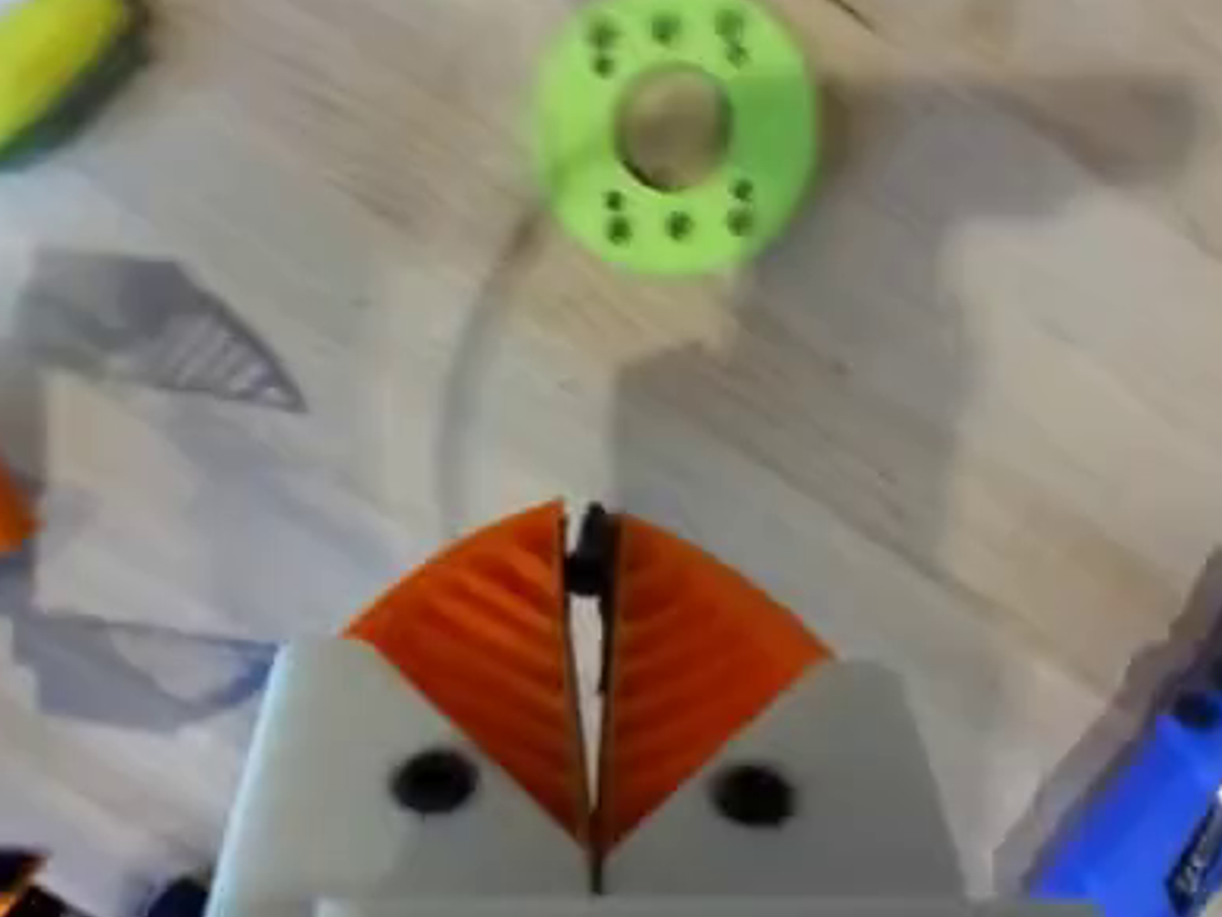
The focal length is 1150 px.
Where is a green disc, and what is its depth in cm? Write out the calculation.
Pixel: (672, 29)
Edges: (536, 126), (817, 126)
Size in the image = 817 - 536 = 281 px
Real size ≈ 8.6 cm
Depth = focal length · real size / size in the image = 1150 · 8.6 / 281 = 35.2 cm
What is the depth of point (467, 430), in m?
0.407
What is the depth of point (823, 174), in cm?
37.3
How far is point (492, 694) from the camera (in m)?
0.189
